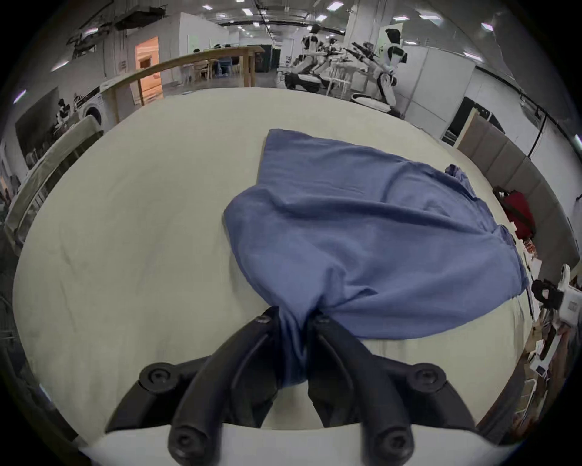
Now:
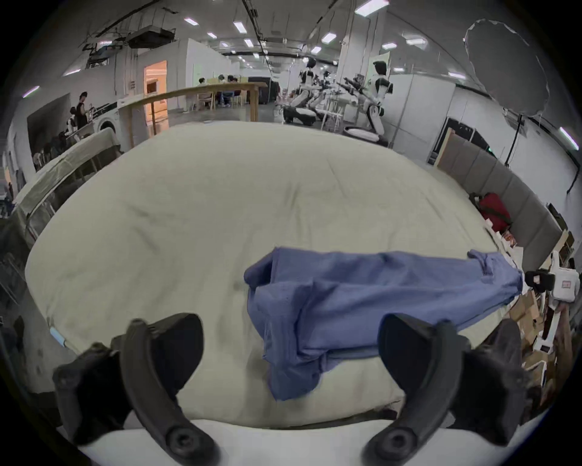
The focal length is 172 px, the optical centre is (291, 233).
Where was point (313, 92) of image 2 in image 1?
[318, 58]
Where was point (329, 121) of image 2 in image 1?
[335, 89]
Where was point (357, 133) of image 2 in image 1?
[366, 101]
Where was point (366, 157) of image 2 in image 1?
[384, 131]
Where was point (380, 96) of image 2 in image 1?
[393, 64]
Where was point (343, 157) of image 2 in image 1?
[355, 129]
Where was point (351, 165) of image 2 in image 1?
[367, 142]
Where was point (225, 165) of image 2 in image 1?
[172, 154]
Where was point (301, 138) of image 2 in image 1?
[298, 103]
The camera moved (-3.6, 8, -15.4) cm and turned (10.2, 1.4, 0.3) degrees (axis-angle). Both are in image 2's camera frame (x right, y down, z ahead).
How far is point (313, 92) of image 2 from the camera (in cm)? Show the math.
Match in image 1: (318, 58)
Lens distortion: too large to triangulate
Estimated depth ≈ 279.4 cm
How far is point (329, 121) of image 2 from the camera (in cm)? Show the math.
Match in image 1: (335, 89)
Lens distortion: too large to triangulate
Estimated depth ≈ 287.3 cm
